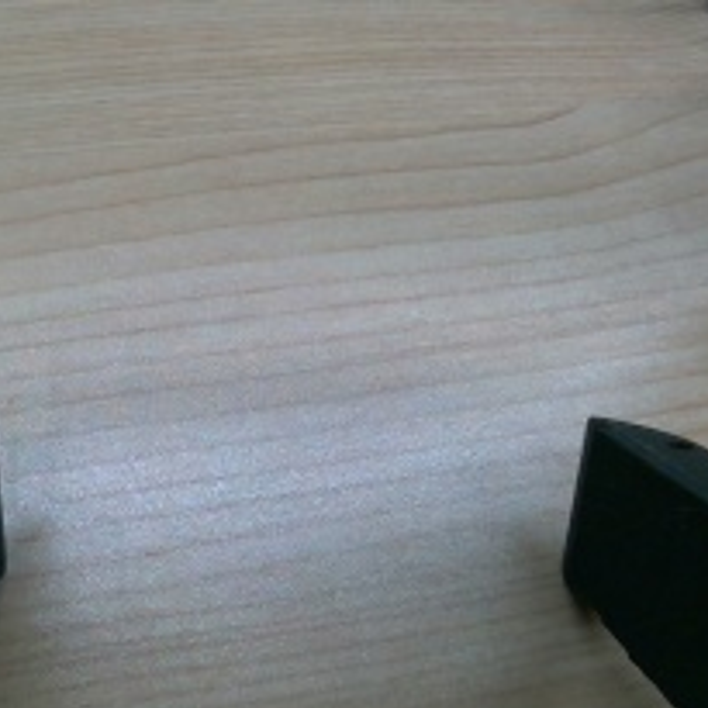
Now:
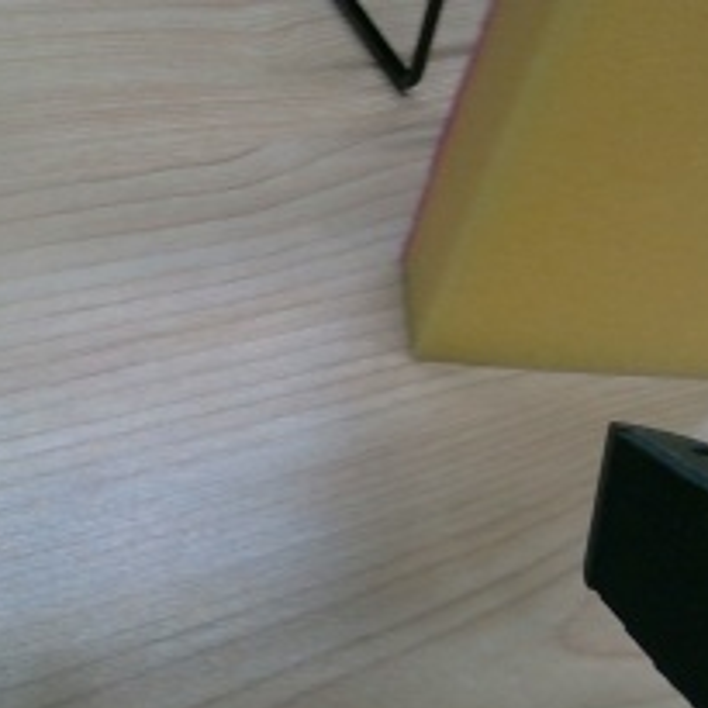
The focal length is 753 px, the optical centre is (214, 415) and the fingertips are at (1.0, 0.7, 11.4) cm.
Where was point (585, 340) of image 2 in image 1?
out of view
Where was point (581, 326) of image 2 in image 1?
out of view
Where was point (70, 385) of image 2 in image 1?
[358, 402]
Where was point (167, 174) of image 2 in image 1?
[459, 136]
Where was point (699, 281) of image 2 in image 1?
out of view
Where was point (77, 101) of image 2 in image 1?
[343, 38]
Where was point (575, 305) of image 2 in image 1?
out of view
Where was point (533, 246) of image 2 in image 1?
out of view
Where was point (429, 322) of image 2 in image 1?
out of view
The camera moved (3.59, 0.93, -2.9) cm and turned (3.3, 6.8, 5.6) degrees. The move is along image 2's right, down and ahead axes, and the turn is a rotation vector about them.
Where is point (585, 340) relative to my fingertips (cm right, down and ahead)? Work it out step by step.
Match in image 1: out of view, so can't triangulate
Depth ≈ 14.6 cm
Right of the camera = (x - centre x) · depth / focal length = (585 - 214) · 14.6 / 753 = 7.2 cm
Down from the camera = (y - centre y) · depth / focal length = (340 - 415) · 14.6 / 753 = -1.5 cm
Offset = (right, down, depth) - fingertips = (7.2, -1.5, 14.6) - (1.0, 0.7, 11.4) = (6.2, -2.2, 3.2) cm
Would closing now pinch that exact spot? no
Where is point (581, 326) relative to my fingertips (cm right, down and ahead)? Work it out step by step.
Match in image 1: out of view, so can't triangulate
Depth ≈ 14.3 cm
Right of the camera = (x - centre x) · depth / focal length = (581 - 214) · 14.3 / 753 = 7.0 cm
Down from the camera = (y - centre y) · depth / focal length = (326 - 415) · 14.3 / 753 = -1.7 cm
Offset = (right, down, depth) - fingertips = (7.0, -1.7, 14.3) - (1.0, 0.7, 11.4) = (6.0, -2.4, 2.9) cm
Would closing now pinch that exact spot? no
